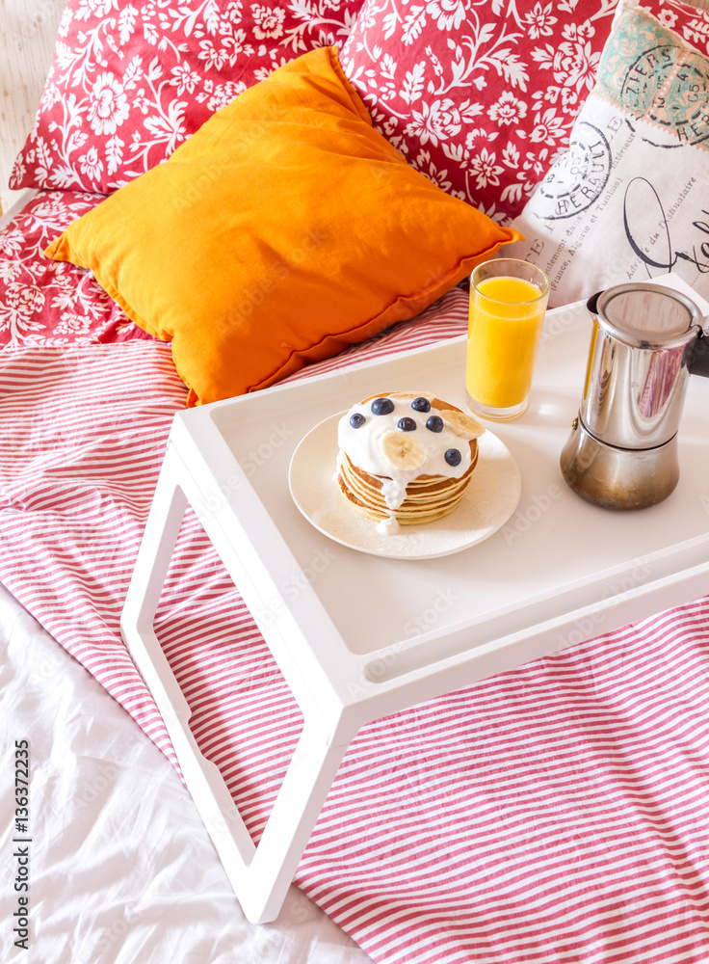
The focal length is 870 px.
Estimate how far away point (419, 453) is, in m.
0.830
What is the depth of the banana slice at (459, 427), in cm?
85.8
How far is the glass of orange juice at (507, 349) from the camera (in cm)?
95.8
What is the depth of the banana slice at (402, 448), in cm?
81.5
